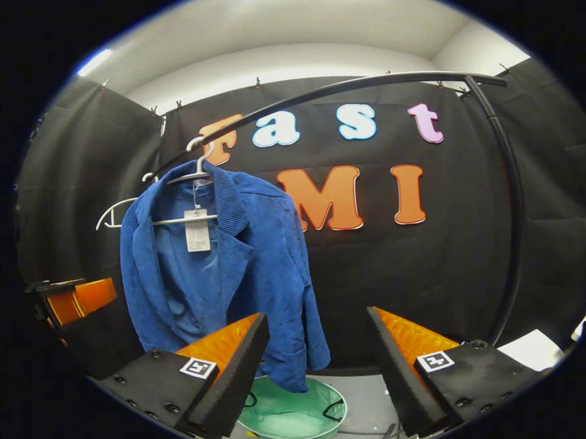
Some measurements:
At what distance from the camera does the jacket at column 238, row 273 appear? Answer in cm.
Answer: About 36.7 centimetres from the camera.
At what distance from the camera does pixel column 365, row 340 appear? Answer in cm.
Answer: About 91.6 centimetres.
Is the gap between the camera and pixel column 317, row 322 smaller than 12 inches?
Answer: no
